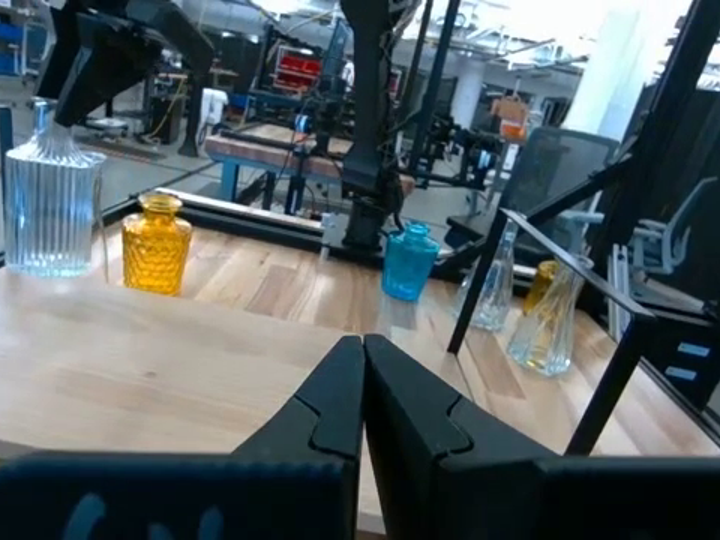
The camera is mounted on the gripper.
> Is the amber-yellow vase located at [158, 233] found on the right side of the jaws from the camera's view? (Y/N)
N.
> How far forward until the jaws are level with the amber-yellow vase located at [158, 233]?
0.393 metres.
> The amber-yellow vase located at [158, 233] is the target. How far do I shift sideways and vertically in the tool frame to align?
Left: 0.183 metres and down: 0.077 metres.
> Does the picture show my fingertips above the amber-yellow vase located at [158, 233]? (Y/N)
N.
